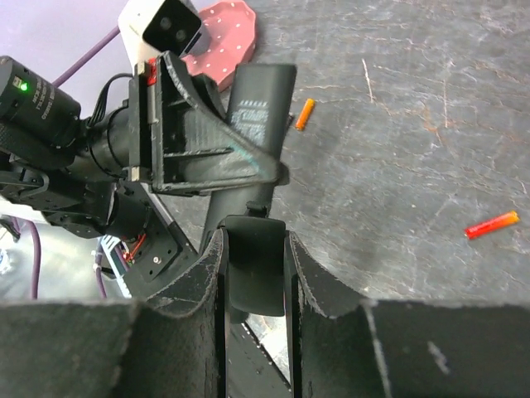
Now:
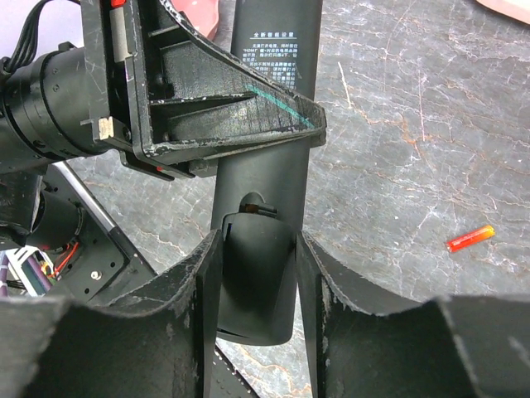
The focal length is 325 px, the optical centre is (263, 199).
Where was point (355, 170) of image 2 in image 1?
[374, 161]
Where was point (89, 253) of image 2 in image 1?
[154, 242]
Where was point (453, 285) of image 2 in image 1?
[471, 273]
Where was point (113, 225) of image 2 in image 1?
[172, 220]
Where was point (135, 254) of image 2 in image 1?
[186, 244]
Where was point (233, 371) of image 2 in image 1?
[258, 344]
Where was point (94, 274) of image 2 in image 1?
[156, 259]
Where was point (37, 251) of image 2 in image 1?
[120, 242]
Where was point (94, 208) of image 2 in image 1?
[159, 206]
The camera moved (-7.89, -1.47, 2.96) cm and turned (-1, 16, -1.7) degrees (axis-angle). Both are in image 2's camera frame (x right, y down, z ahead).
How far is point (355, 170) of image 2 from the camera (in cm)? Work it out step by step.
In image 1: (374, 161)
Lens distortion: small
With the camera's turn undone = (374, 161) rotated by (1, -16, 1.7) degrees = (280, 159)
Shift in x = 280 − 355 = -75 px
Pixels from centre = 280 − 263 = 17 px
Depth = (focal length × move right − pixels from centre × move ahead) ÷ shift = (325 × (-7.89) − 17 × 2.96) ÷ (-75) = (-2564.25 − 50.32) ÷ (-75) = -2614.57 ÷ (-75) = 34.9 cm
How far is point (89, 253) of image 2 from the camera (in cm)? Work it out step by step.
In image 1: (154, 242)
Lens distortion: small
With the camera's turn undone = (154, 242) rotated by (1, -16, 1.7) degrees = (38, 237)
Shift in x = 38 − 89 = -51 px
Pixels from centre = 38 − 263 = -225 px
Depth = (focal length × move right − pixels from centre × move ahead) ÷ shift = (325 × (-7.89) − (-225) × 2.96) ÷ (-51) = (-2564.25 − (-666)) ÷ (-51) = -1898.25 ÷ (-51) = 37.2 cm
